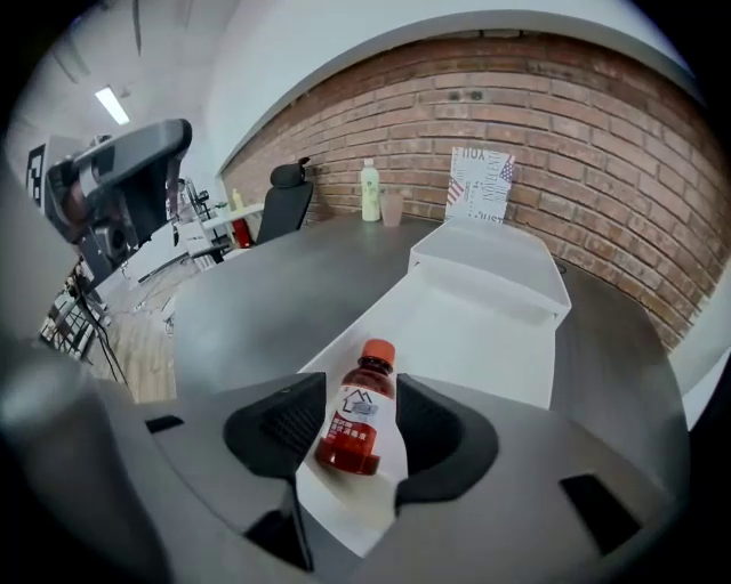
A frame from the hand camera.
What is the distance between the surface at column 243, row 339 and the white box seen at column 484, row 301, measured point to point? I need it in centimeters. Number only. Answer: 33.8
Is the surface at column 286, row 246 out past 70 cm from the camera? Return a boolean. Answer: False
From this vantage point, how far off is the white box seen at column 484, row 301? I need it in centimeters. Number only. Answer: 18.8
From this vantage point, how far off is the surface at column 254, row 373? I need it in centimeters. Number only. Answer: 18.5
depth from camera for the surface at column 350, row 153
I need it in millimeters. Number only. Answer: 715
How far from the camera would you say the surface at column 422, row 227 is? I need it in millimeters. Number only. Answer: 568
